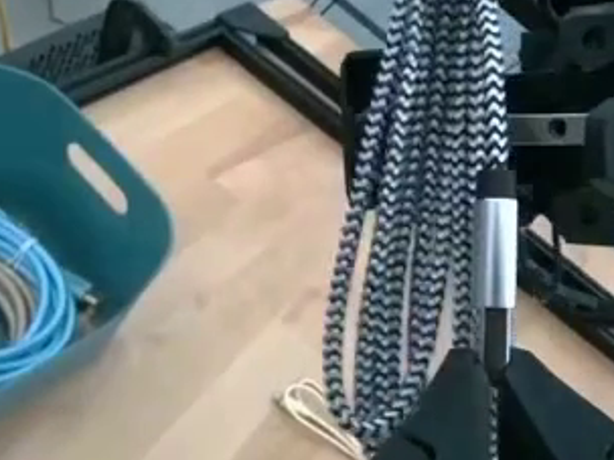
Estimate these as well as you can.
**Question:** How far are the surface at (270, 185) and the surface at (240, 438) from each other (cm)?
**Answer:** 25.8 cm.

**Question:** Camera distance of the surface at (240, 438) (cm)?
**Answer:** 48.4 cm.

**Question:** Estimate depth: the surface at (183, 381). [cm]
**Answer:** 49.8 cm.

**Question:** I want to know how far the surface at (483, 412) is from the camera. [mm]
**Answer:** 78 mm.

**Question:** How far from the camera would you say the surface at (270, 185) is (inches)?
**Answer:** 25.7 in.

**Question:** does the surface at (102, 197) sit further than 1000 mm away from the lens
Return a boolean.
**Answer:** False

